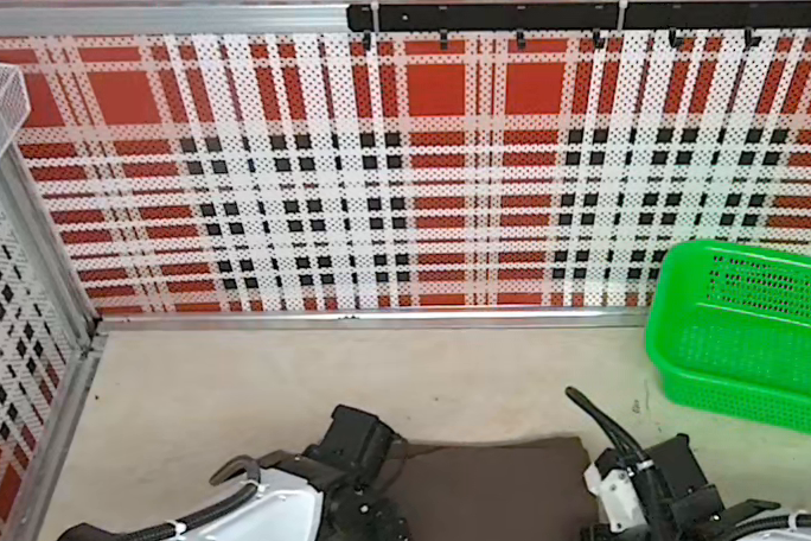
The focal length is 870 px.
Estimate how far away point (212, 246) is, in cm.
120.9
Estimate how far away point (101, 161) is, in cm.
109.0
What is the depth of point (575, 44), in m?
0.980
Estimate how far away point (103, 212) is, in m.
1.155
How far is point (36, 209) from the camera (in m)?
1.120
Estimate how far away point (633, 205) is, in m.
1.170
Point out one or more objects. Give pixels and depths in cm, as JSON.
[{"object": "black hook rail", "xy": [521, 18], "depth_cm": 90.7}]
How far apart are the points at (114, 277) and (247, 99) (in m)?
0.369
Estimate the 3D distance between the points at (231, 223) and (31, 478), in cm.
42.6
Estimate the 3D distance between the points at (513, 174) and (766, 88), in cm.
31.8
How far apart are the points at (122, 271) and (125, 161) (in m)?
0.190
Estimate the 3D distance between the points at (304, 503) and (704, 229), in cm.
76.5
